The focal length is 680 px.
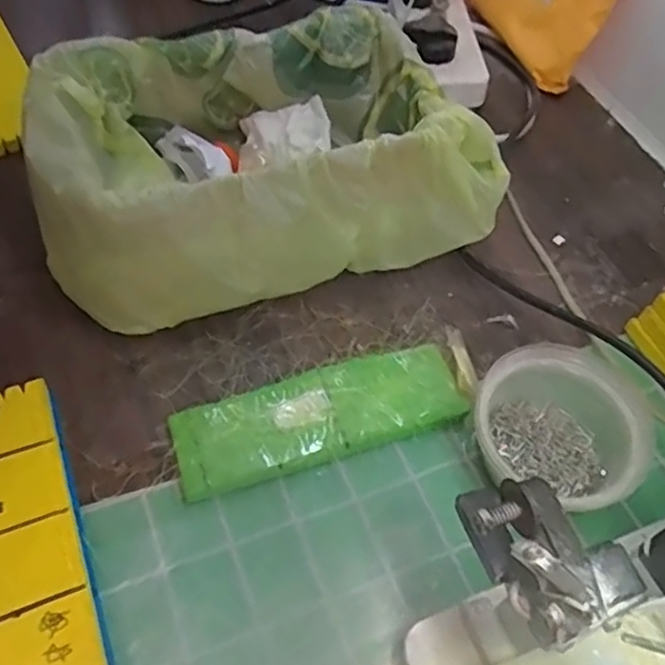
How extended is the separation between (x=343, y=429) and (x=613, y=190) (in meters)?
0.34

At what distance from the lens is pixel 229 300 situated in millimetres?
434

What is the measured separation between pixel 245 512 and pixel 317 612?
67mm

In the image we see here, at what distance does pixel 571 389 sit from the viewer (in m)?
0.43

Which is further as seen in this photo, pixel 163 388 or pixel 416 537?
pixel 163 388

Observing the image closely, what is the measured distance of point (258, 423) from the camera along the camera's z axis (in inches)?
15.97

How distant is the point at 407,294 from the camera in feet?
1.59

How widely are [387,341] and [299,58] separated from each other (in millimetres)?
210

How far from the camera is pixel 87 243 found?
40.4 cm

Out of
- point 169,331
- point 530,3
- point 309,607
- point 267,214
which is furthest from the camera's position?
point 530,3

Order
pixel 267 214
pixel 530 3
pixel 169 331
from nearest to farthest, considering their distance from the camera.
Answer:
pixel 267 214 < pixel 169 331 < pixel 530 3

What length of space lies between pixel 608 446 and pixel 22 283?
400mm

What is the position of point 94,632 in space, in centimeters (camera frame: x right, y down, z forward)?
(-11.6, 14.6, 32.8)

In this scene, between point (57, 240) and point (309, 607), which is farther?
point (57, 240)

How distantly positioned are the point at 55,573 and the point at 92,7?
0.61 metres

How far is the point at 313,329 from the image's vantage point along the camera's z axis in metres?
0.46

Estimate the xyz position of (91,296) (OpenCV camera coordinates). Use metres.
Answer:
(-0.156, -0.023, 0.437)

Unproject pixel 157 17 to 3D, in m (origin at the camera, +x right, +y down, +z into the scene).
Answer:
(-0.181, -0.325, 0.699)

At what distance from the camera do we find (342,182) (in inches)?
16.69

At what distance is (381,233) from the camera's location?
463 millimetres

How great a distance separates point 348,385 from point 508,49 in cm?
43.3

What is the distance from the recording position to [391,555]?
38.1 cm

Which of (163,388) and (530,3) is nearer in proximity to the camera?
(163,388)
